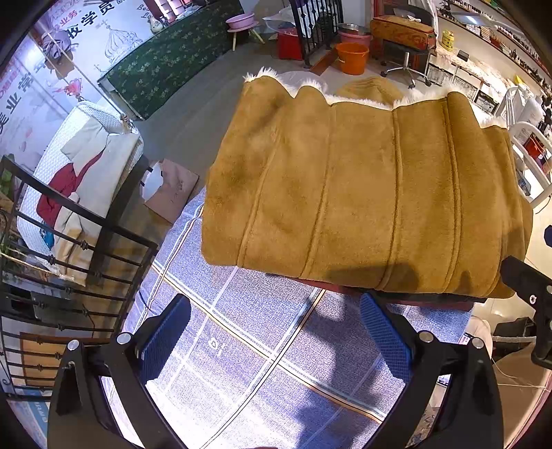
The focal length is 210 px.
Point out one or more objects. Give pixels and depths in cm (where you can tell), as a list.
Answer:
- blue checked cloth (247, 346): 36.8 cm
- black iron railing (69, 242)
- orange bucket (351, 56)

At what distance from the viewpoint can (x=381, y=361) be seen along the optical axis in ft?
0.987

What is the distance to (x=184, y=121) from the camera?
1.561 metres

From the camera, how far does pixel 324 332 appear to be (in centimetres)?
34.6

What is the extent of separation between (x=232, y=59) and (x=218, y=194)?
2.572 meters

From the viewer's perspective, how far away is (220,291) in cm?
41.5

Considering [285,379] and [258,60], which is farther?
[258,60]

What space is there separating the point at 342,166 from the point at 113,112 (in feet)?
5.601

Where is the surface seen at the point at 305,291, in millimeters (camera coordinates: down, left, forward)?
(107, -55, 378)

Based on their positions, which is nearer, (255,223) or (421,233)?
(421,233)

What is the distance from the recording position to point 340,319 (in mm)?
347

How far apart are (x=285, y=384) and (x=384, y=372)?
0.616ft

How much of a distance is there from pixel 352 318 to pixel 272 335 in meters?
0.151

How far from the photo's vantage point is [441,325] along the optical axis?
282 millimetres

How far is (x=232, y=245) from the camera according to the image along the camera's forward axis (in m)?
0.216

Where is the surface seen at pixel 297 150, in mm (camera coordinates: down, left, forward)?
(-85, -22, 205)

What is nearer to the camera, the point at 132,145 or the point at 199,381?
the point at 199,381

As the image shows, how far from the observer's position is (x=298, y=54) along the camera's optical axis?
54.52 inches
